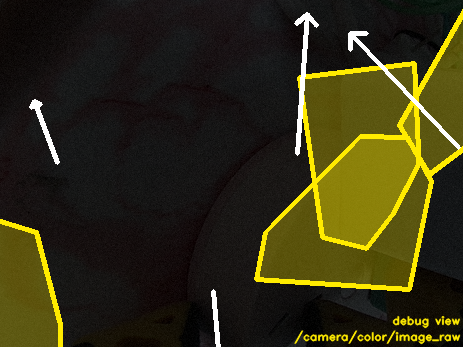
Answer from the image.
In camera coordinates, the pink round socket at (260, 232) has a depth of 0.08 m.
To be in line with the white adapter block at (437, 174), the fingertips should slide 0.05 m right.
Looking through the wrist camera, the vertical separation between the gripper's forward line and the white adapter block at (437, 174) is 0.05 m up.
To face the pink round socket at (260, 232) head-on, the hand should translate 0.01 m right and 0.03 m up.
